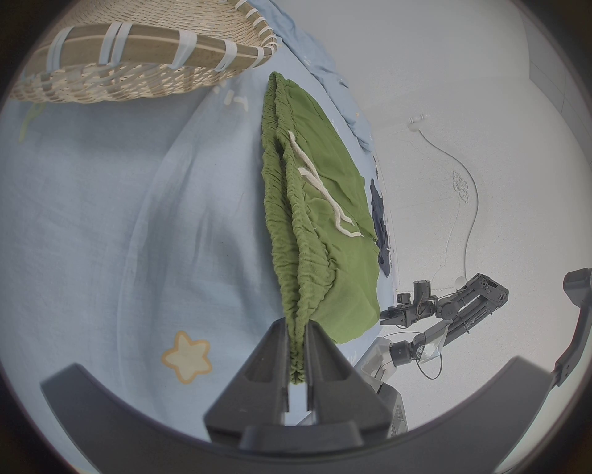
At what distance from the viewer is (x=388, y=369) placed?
381mm

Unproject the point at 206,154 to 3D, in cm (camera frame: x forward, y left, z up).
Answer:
(11.5, 7.6, 7.0)

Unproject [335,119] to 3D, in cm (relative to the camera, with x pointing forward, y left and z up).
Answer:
(49.0, -14.4, 42.4)

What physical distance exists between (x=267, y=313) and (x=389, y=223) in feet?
3.498

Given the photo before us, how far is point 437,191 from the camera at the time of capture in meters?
0.791

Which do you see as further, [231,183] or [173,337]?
[231,183]

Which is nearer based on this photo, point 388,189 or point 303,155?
point 303,155

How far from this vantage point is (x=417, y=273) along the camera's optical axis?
79.4 cm

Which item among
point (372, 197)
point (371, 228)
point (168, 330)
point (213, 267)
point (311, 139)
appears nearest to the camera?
point (168, 330)

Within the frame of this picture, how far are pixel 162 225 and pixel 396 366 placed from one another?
685mm

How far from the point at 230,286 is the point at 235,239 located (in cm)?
3.9

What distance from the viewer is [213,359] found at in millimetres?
93

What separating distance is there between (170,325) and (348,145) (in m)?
0.665

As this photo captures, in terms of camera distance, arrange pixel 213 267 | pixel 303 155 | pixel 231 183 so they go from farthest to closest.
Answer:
pixel 303 155 > pixel 231 183 > pixel 213 267

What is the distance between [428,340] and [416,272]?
0.561 metres

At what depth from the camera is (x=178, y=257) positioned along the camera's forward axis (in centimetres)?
9.2

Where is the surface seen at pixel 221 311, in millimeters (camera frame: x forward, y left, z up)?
(109, 56, -56)

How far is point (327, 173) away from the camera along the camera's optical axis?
0.757 feet

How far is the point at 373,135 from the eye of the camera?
1.181 meters

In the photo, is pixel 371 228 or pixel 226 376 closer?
pixel 226 376

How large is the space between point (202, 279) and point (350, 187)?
27.9 centimetres

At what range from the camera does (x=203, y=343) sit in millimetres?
91

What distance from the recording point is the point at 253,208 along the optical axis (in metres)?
0.151
